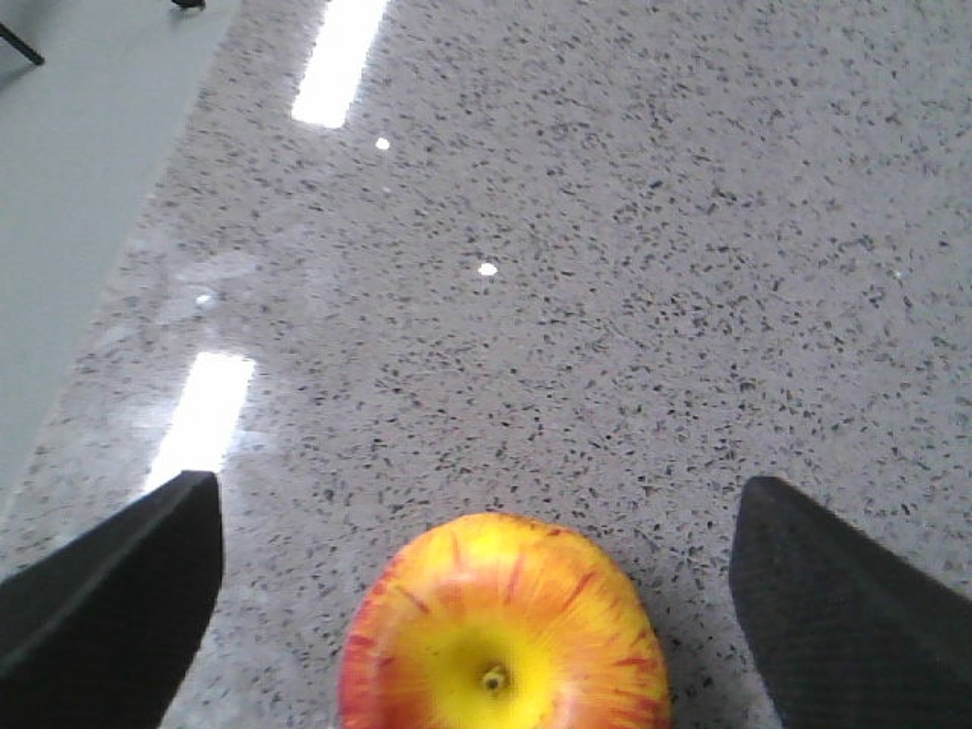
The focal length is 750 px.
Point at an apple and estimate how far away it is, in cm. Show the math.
Pixel: (501, 621)
Opposite edges: (353, 621), (647, 621)
Apparent span = 647 - 353 = 294 px
True span ~ 6.3 cm
Depth = focal length * true span / apparent span = 750 * 6.3 / 294 = 16.1 cm
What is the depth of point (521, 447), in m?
0.232
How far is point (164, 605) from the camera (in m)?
0.095
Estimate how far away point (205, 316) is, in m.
0.255
